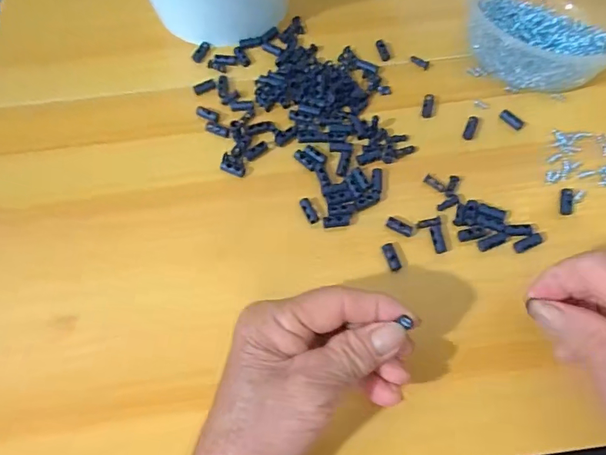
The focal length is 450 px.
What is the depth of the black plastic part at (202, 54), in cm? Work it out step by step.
Opposite edges: (208, 42), (195, 62)
True size ≈ 2.1 cm
Size in the image = √((208 − 195)² + (62 − 42)²) = 24 px
Distance from the camera = focal length × true size / size in the image = 450 × 2.1 / 24 = 39.4 cm
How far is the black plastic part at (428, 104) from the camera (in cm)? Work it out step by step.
Opposite edges: (430, 94), (425, 118)
True size ≈ 1.9 cm
Size in the image = √((430 − 425)² + (118 − 94)²) = 25 px
Distance from the camera = focal length × true size / size in the image = 450 × 1.9 / 25 = 34.2 cm
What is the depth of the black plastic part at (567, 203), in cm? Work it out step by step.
Opposite edges: (567, 188), (565, 215)
True size ≈ 1.9 cm
Size in the image = √((567 − 565)² + (215 − 188)²) = 27 px
Distance from the camera = focal length × true size / size in the image = 450 × 1.9 / 27 = 31.7 cm
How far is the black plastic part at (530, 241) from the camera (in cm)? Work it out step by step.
Opposite edges: (514, 250), (542, 236)
True size ≈ 2.1 cm
Size in the image = √((542 − 514)² + (250 − 236)²) = 31 px
Distance from the camera = focal length × true size / size in the image = 450 × 2.1 / 31 = 30.5 cm
